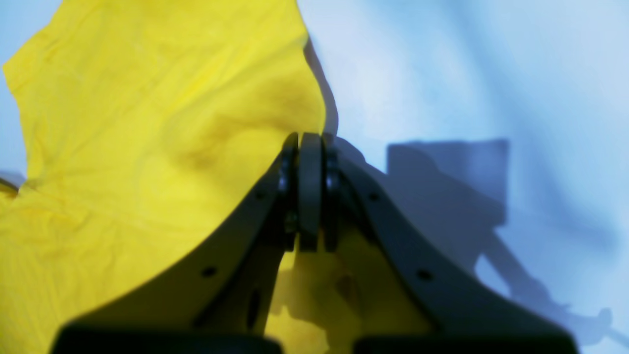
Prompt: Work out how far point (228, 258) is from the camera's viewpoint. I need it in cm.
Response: About 6.2 cm.

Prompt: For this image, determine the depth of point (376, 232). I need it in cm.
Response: About 6.9 cm.

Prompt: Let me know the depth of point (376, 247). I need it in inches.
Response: About 2.7 in.

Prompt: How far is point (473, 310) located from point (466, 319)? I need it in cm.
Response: About 0.3 cm.

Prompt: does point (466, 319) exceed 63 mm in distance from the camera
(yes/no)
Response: No.

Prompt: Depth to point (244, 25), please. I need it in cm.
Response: About 14.0 cm.

